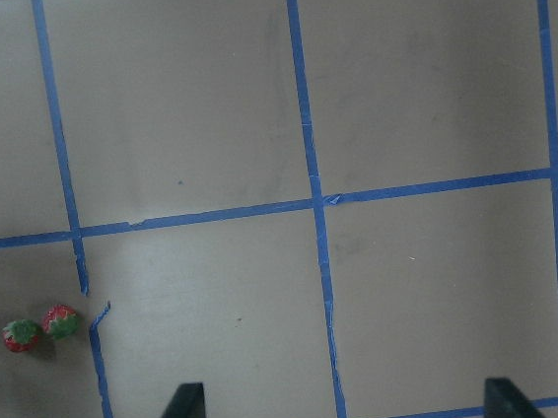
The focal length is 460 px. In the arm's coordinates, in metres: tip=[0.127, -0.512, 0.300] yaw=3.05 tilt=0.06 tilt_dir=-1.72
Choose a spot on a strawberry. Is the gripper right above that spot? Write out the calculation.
Strawberry: at (22, 333)
Going straight down, the gripper lands at: (321, 270)
Offset right in the image ~ -0.290 m
Offset up in the image ~ -0.053 m
Image right, in the arm's axes = (cos(yaw), sin(yaw)) = (cos(3.05), sin(3.05)) = (-0.996, 0.091)
Image up, in the arm's axes = (-sin(yaw), cos(yaw)) = (-0.091, -0.996)
Move = offset right * image right + offset up * image up = -0.290 * (-0.996, 0.091) + (-0.053) * (-0.091, -0.996) = (0.294, 0.026) m
New position = tip + move = (0.127, -0.512) + (0.294, 0.026) = (0.421, -0.486) m
Length of the move = sqrt(0.294**2 + 0.026**2) = 0.295 m
Lined up (within 0.02 m)? 0.295 >= 0.02, so no
